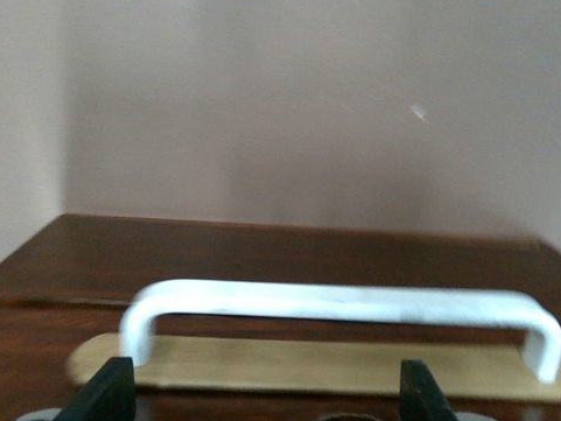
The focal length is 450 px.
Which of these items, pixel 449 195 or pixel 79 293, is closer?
pixel 79 293

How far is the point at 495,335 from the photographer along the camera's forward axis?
0.660 feet

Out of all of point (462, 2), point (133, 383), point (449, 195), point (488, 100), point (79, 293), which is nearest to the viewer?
point (133, 383)

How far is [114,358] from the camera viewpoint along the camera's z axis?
0.146 metres

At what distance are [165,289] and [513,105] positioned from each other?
0.833 feet

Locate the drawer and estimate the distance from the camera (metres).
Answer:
(328, 365), 0.179 metres

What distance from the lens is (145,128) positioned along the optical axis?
0.299 m

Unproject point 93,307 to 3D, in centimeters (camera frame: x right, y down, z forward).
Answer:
(-8.8, 4.6, 21.6)

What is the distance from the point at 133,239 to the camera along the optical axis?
0.288 meters

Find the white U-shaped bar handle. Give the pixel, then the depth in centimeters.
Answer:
[343,307], 16.2 centimeters

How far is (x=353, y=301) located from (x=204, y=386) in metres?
0.064

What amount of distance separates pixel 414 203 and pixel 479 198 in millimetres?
47

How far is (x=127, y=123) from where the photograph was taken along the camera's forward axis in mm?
298

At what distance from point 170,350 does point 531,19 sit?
0.283 metres

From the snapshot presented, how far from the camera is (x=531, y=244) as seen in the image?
320 millimetres

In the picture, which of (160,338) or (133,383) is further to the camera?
(160,338)

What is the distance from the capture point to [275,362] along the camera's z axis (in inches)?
7.12

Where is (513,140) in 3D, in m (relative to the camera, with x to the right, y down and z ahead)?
(0.160, -0.048, 0.303)

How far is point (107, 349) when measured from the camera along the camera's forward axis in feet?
0.613
